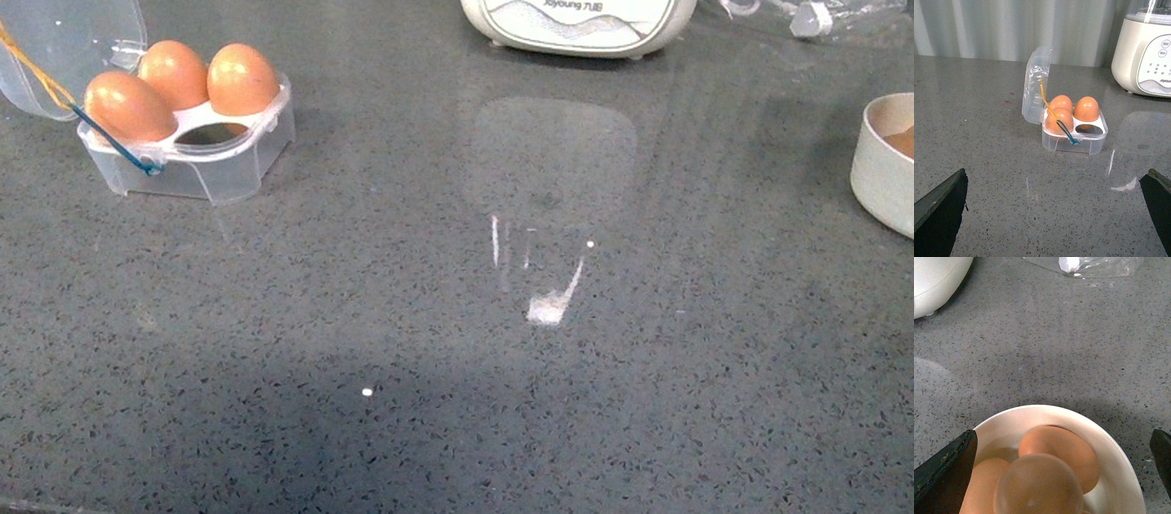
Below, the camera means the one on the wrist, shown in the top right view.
- Please report the distance between the fingertips and the box at (x=1076, y=146).
A: 96 millimeters
B: 149 millimeters
C: 230 millimeters
D: 355 millimeters
- C
